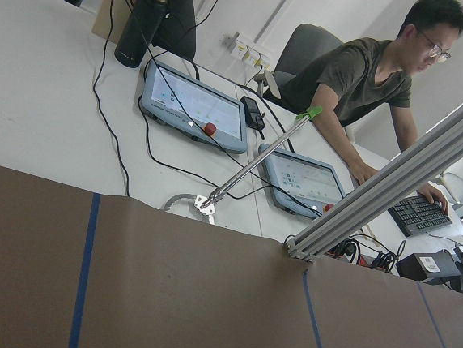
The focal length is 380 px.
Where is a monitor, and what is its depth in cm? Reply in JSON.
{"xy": [207, 105], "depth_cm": 102.6}
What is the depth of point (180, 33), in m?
1.205
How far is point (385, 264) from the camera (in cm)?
98.2
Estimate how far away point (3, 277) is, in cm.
42.8
